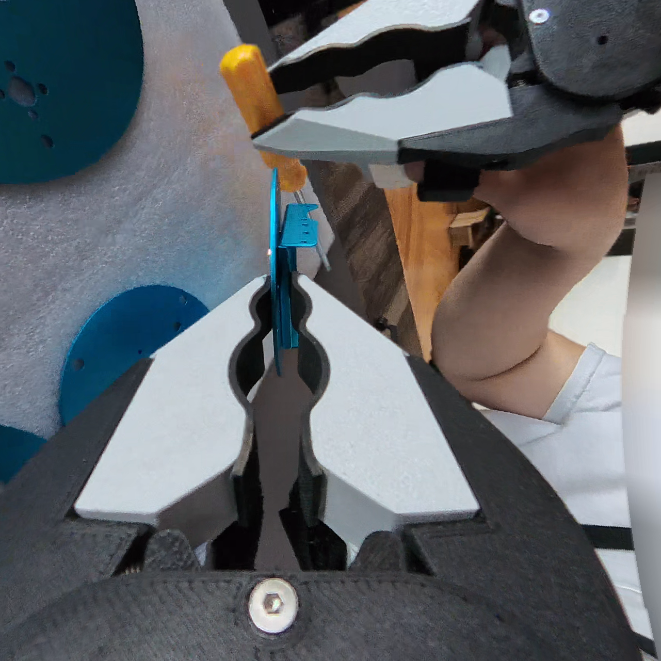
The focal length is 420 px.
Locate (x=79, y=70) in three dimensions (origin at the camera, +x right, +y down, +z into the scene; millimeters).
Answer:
(-87, -90, 131)

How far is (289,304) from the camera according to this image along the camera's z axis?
0.462 ft

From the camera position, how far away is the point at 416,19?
0.539ft

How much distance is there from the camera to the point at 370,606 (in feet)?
0.171

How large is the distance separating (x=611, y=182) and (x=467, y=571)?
205 millimetres

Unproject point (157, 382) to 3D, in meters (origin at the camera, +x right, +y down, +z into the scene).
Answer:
(-0.037, 0.011, 0.086)

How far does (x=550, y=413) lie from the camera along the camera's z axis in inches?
16.67

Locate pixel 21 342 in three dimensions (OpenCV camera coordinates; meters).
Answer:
(-0.097, 0.004, 0.120)

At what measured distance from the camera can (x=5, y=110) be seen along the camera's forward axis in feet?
0.368

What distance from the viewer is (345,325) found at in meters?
0.107

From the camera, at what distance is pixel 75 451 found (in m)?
0.070

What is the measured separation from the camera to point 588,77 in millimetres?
150

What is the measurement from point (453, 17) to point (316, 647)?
0.655 feet

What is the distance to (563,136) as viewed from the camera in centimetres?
15.2
